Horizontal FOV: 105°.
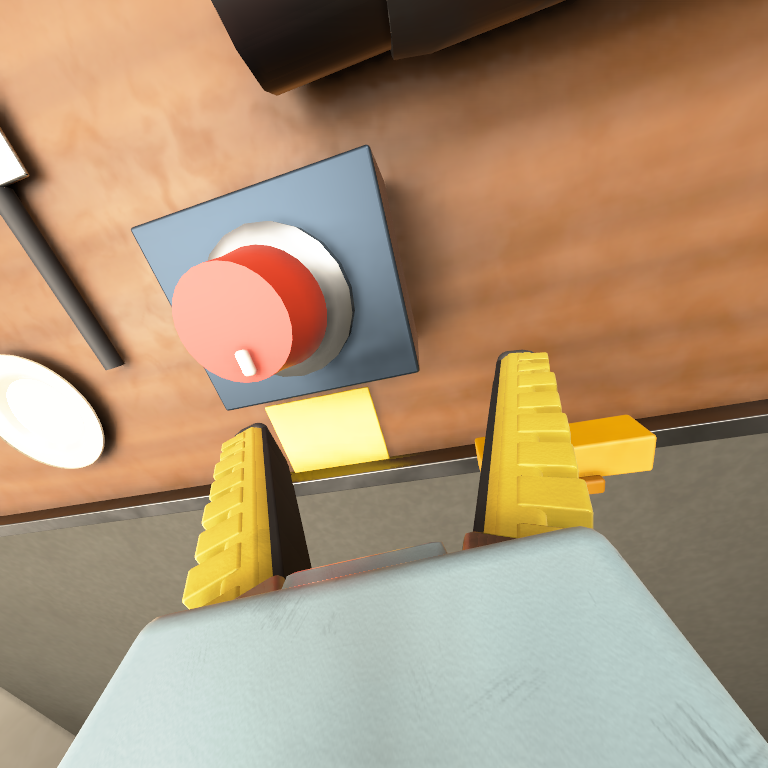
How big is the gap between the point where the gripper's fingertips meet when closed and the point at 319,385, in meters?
0.070

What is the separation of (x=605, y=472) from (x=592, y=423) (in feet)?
0.091

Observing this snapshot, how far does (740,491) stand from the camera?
128.6 centimetres

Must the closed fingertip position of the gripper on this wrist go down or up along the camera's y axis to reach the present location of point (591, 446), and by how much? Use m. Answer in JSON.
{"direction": "down", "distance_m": 0.019}

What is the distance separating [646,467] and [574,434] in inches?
1.54

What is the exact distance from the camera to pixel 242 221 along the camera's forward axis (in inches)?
6.18

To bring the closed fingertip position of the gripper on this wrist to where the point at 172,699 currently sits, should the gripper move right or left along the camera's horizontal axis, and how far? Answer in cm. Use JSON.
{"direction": "left", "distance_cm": 2.9}

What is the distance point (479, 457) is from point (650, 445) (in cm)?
8.7

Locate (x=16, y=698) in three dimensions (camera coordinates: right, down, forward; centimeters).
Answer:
(-384.8, 329.3, 308.7)

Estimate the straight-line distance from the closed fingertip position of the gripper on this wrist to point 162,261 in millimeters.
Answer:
156

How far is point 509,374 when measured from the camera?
0.108 m

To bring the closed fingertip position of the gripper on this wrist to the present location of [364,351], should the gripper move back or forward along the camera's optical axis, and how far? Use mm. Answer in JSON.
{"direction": "forward", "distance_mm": 42}

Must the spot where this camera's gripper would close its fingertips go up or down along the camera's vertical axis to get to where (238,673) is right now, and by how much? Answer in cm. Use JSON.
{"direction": "down", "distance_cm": 2.5}

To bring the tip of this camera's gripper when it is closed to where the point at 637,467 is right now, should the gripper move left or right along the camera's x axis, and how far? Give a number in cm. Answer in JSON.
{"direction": "right", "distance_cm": 13.9}

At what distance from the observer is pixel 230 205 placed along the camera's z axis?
154 mm

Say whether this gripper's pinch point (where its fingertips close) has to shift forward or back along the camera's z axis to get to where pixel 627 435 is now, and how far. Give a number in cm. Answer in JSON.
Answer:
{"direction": "forward", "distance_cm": 1.9}

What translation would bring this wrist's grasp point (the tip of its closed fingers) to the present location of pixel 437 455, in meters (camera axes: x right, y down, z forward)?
(0.054, 0.057, 0.155)

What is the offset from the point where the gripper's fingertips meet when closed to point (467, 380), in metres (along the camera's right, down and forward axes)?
(0.076, -0.018, 0.130)

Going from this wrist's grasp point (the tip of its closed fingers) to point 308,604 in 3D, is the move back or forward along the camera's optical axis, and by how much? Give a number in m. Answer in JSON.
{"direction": "back", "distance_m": 0.094}

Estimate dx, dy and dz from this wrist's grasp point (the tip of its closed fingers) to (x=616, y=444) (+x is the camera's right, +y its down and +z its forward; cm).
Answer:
(12.4, 1.8, 1.8)
